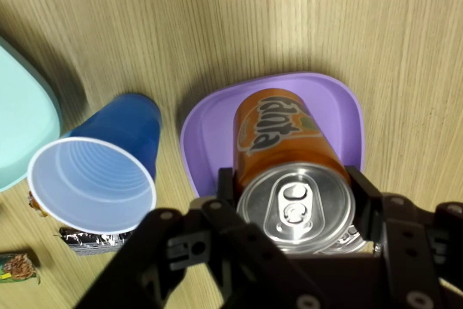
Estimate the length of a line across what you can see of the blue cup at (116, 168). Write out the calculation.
Physical size ≈ 10.3 cm
Opposite edges: (50, 213), (158, 140)
Size in the image = √((158 − 50)² + (213 − 140)²) = 130 px
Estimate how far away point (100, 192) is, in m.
0.281
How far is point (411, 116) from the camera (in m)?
0.332
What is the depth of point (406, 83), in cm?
31.3
